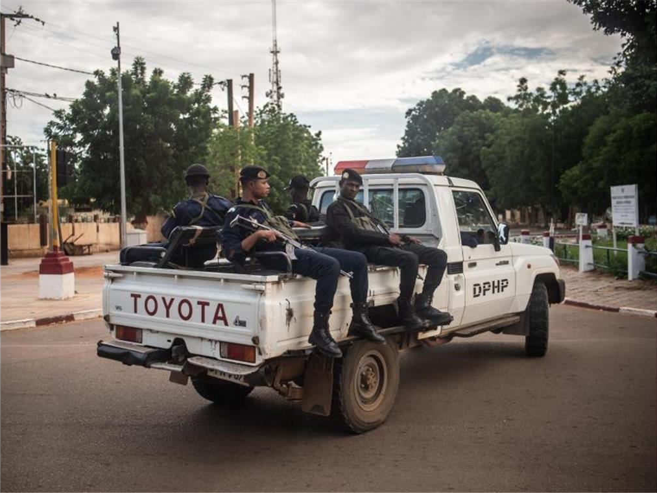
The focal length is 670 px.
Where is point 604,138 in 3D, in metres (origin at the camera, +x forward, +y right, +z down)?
(17.22, 7.04, -2.76)

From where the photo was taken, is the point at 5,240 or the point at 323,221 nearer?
the point at 323,221

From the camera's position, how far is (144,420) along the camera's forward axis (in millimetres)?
5201

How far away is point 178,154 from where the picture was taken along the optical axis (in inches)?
734

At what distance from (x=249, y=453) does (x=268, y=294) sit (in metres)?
1.13

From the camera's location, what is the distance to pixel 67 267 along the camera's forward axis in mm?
12898

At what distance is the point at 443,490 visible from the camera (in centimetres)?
387

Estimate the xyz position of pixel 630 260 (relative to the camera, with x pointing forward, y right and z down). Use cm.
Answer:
(1326, 595, 27)

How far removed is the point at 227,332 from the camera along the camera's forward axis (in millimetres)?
4333

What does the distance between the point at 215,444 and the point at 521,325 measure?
392 centimetres

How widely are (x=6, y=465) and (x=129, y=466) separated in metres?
0.78

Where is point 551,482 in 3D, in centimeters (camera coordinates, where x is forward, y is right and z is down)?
(396, 131, 138)

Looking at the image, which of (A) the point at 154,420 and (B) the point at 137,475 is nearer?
(B) the point at 137,475

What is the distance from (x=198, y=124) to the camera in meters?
22.1

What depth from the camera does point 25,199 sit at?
25.3 meters

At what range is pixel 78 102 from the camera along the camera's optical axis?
19.6m

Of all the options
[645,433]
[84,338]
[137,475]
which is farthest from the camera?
[84,338]

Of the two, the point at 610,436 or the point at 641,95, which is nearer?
the point at 610,436

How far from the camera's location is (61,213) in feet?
104

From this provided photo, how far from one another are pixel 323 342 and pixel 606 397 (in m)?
2.85

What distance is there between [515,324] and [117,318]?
4270mm

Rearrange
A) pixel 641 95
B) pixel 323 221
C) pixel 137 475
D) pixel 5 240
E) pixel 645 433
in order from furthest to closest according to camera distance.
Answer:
pixel 5 240 → pixel 641 95 → pixel 323 221 → pixel 645 433 → pixel 137 475

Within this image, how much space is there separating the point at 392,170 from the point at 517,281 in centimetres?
180
